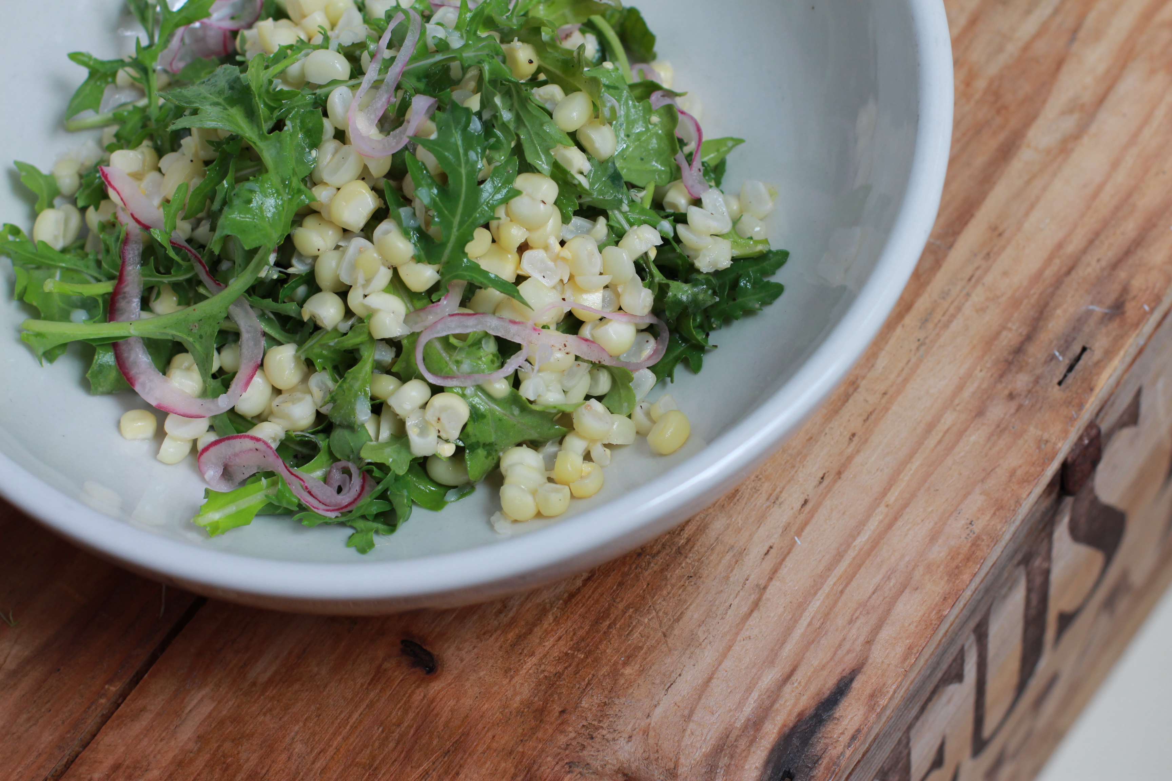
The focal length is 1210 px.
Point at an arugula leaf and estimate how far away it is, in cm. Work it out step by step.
Position in the image: (163, 326)
Endpoints: (30, 344), (266, 265)
Apparent size = √((266 − 30)² + (344 − 265)²) = 249 px
True size ≈ 5.3 cm
Depth = focal length × true size / apparent size = 1210 × 5.3 / 249 = 25.8 cm
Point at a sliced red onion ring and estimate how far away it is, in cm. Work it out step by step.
Position in the image: (133, 311)
Endpoints: (104, 167), (212, 414)
Apparent size = √((212 − 104)² + (414 − 167)²) = 270 px
True size ≈ 5.8 cm
Depth = focal length × true size / apparent size = 1210 × 5.8 / 270 = 26.0 cm
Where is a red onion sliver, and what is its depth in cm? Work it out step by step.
Position in the image: (532, 341)
Endpoints: (415, 345), (668, 336)
Apparent size = √((668 − 415)² + (345 − 336)²) = 253 px
True size ≈ 5.3 cm
Depth = focal length × true size / apparent size = 1210 × 5.3 / 253 = 25.3 cm
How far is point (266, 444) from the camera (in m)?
0.251
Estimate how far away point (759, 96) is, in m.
0.298
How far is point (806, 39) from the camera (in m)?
0.290
